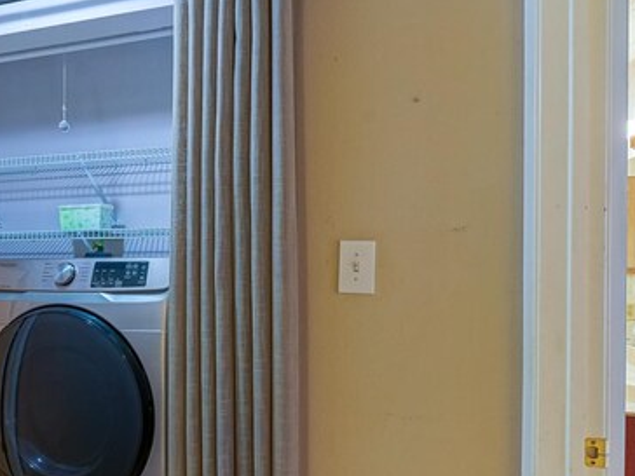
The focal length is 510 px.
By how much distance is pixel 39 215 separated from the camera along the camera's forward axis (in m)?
2.13

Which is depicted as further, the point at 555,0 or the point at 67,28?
the point at 67,28

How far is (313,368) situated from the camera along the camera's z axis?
129cm

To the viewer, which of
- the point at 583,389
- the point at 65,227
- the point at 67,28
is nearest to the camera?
the point at 583,389

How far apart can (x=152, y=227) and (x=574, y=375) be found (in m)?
1.51

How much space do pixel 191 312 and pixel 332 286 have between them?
36 centimetres

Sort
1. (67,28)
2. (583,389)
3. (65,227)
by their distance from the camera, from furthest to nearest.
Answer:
(65,227) > (67,28) > (583,389)

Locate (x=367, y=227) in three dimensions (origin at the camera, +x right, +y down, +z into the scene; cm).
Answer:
(11, -2, 130)

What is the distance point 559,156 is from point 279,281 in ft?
2.11

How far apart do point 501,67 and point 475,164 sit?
0.23 metres

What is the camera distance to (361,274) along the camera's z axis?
1284 mm

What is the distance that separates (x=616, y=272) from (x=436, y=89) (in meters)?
0.55

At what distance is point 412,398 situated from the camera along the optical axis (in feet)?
4.13

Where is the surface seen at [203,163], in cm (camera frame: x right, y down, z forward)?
(-28, -18, 123)

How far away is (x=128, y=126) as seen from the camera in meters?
2.08

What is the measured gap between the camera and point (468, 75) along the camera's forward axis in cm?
129

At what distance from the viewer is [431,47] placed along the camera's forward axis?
1.31 m

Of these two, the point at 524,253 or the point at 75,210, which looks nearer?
the point at 524,253

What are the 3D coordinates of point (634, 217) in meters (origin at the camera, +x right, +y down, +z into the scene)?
(1.42, -0.08, 2.66)

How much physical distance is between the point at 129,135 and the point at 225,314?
121 centimetres

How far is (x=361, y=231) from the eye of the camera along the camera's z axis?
130cm

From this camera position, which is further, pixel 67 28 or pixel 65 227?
pixel 65 227

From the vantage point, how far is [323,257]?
4.29 feet
